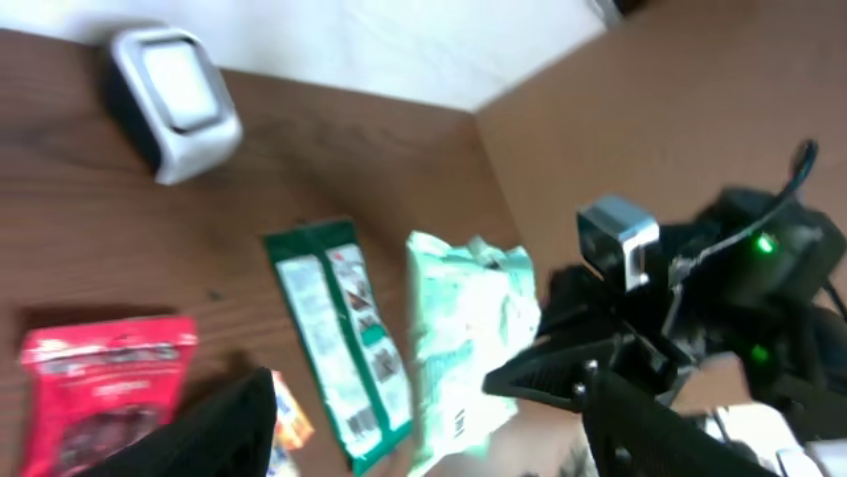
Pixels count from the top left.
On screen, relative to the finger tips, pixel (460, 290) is higher.
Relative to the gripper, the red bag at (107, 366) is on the left.
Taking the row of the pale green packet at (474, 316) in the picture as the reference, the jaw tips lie below it.
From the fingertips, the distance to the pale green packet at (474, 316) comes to 0.135 metres.
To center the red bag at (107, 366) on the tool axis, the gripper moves 0.243 metres to the left and 0.158 metres down.
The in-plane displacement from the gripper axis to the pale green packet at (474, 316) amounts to 0.026 metres to the right and 0.064 metres down.
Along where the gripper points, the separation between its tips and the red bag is 0.177 metres.
